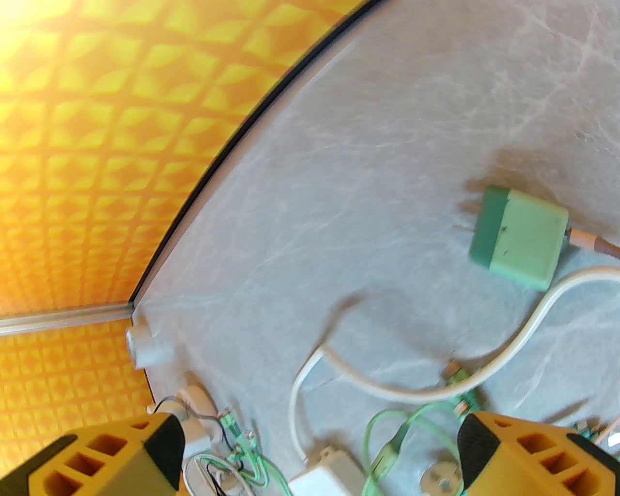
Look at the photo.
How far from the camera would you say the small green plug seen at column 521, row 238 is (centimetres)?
12.6

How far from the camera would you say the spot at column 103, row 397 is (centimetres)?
61.5

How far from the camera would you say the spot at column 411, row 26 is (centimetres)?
17.4

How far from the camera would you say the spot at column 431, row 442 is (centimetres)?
19.0

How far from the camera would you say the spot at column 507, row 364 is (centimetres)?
15.5

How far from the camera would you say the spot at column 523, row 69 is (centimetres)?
12.9

